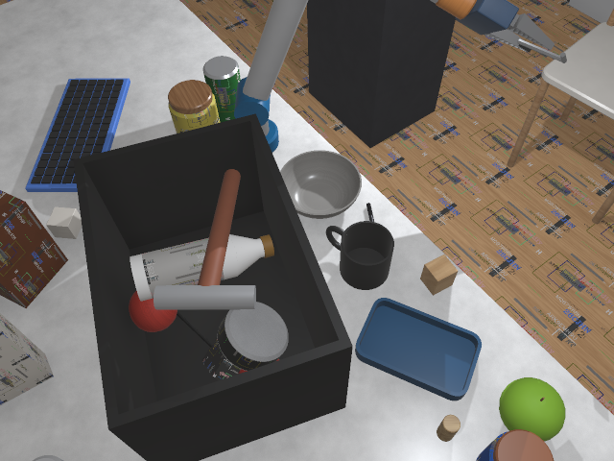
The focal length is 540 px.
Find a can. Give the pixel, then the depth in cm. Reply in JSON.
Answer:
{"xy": [252, 336], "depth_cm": 65.7}

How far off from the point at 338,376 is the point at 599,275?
157.0 centimetres

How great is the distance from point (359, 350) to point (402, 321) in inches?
3.55

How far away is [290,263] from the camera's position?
0.81 m

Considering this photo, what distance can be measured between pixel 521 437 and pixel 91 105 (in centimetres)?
97.1

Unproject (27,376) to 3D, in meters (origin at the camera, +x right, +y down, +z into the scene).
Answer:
(-0.392, 0.205, 0.762)

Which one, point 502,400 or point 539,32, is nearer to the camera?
point 502,400

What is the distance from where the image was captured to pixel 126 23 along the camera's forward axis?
4.225 feet

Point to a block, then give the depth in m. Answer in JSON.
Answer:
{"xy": [438, 275], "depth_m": 0.827}

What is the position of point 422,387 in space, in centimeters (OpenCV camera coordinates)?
(16.5, 22.4, 77.2)

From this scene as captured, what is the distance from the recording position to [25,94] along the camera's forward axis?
115.2cm

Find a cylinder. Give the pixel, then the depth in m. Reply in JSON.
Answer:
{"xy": [448, 427], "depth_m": 0.696}

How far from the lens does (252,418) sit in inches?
26.01

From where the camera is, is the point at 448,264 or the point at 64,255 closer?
the point at 448,264

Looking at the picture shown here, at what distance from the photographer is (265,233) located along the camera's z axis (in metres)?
0.93

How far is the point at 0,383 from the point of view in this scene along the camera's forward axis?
739 mm

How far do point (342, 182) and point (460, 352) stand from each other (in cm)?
36.0

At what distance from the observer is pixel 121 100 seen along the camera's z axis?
3.657 ft

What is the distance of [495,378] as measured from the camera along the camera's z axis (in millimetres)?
780
